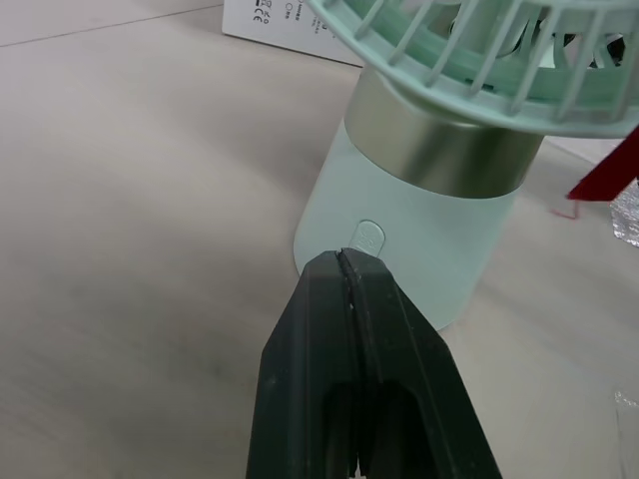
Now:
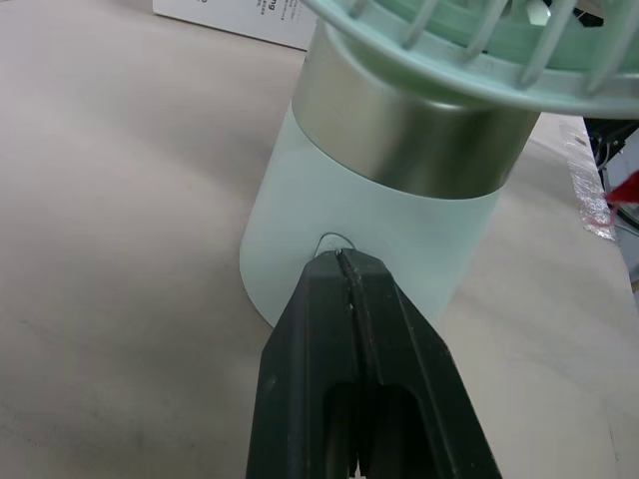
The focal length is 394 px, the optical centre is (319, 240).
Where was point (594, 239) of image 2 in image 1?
[621, 245]
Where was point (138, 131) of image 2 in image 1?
[215, 137]
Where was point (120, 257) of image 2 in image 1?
[205, 237]
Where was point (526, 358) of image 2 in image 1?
[539, 343]
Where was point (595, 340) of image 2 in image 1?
[609, 335]
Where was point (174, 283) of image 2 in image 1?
[245, 259]
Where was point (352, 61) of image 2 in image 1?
[393, 92]
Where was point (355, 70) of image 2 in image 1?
[395, 99]
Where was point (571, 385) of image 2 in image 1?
[580, 370]
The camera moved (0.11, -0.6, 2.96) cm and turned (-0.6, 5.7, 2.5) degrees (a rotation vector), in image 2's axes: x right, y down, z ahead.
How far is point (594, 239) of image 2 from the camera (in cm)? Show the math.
In image 1: (621, 245)
Lens distortion: too large to triangulate
Estimated depth ~ 23.5 cm
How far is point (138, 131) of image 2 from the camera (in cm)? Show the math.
In image 1: (215, 137)
Lens distortion: small
With the camera's turn undone = (215, 137) rotated by (0.6, -5.7, -2.5) degrees = (167, 135)
Shift in x = 167 - 138 = 29 px
Pixels from centre = 167 - 319 = -152 px
Depth = (focal length * move right - pixels from centre * move ahead) / shift = (394 * 0.11 - (-152) * 2.96) / 29 = (43.34 - (-449.92)) / 29 = 493.26 / 29 = 17.0 cm
